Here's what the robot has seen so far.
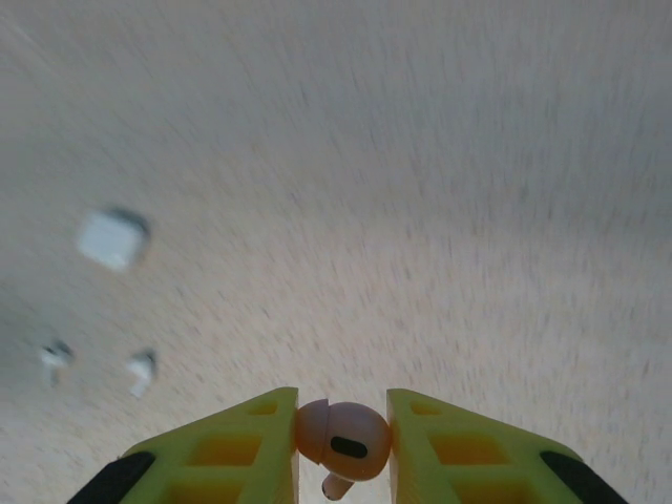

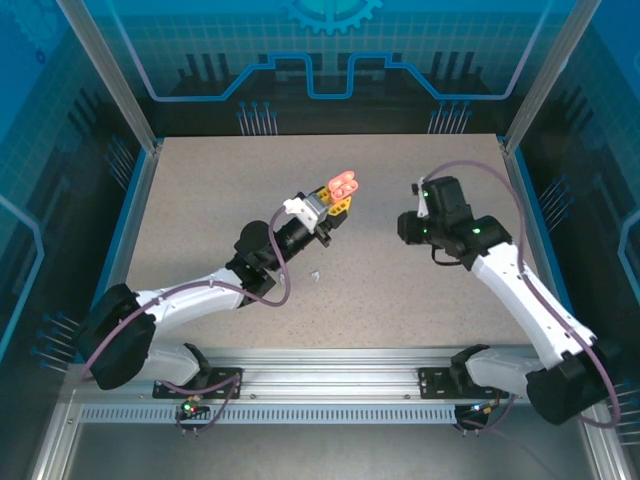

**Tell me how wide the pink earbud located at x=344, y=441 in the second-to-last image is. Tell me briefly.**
Probably around 17 millimeters.

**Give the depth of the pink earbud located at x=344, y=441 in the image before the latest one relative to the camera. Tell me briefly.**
I'd say 83 millimeters.

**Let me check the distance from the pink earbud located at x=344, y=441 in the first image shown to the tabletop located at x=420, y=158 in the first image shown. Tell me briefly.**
I get 277 millimeters.

